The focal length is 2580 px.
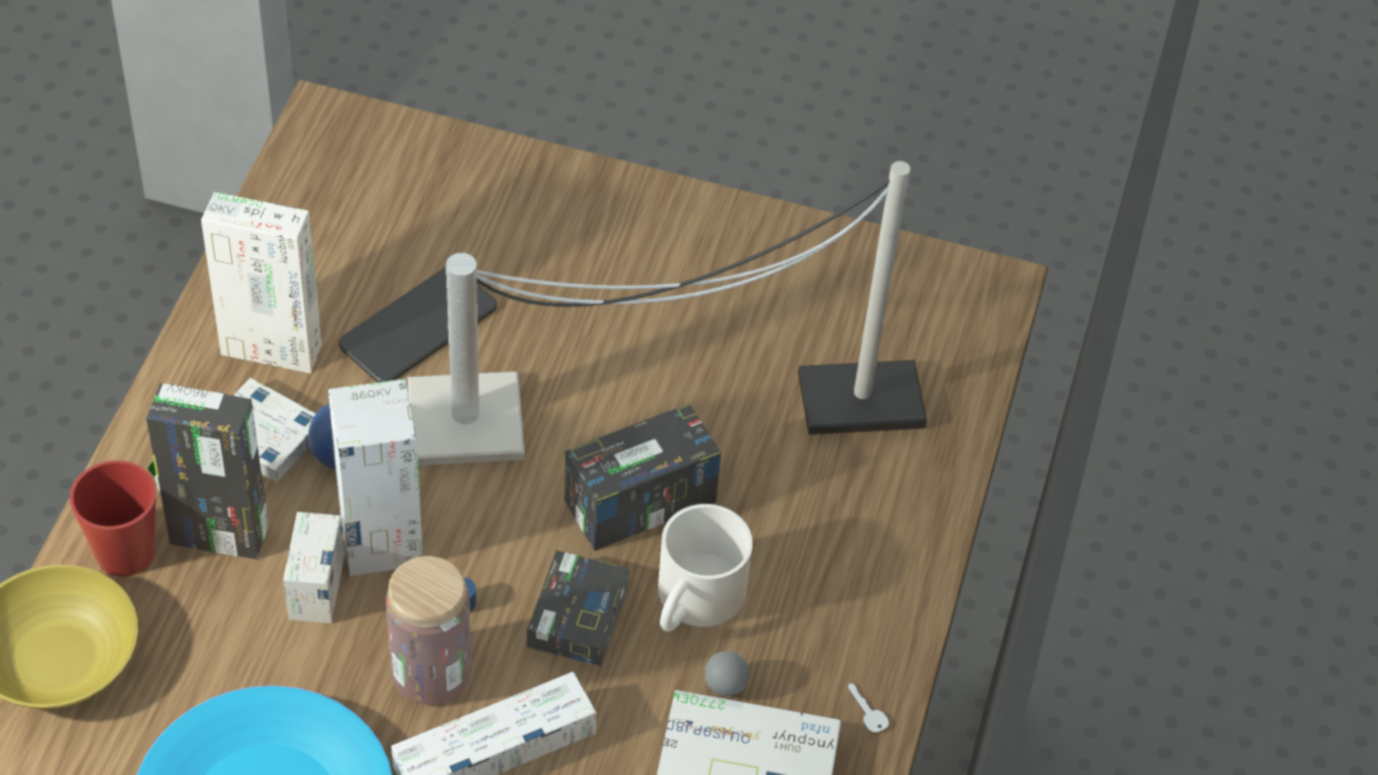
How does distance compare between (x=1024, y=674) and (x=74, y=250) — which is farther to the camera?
(x=74, y=250)

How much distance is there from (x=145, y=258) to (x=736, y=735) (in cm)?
165.4

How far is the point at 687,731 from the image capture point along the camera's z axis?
2.255m

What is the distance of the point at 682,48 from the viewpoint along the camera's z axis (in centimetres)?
392.8

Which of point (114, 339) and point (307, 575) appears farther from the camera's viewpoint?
point (114, 339)

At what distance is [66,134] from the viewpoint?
3.754 metres

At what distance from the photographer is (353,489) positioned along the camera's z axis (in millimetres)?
2258

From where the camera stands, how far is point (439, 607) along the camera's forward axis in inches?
85.78

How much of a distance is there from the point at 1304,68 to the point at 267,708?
2.298 meters

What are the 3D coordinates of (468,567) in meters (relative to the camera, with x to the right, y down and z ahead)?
(-0.203, 0.166, 2.373)

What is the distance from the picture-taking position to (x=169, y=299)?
3.572 metres

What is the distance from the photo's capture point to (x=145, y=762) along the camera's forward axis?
7.230 ft

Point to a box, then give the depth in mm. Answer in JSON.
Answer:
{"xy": [641, 476], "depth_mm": 2348}

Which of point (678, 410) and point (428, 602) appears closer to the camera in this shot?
point (428, 602)

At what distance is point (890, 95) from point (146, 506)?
1.825 metres

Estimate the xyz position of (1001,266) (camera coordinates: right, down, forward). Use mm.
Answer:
(319, -124, 2635)

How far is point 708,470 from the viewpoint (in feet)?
7.817

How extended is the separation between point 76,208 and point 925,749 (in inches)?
56.76
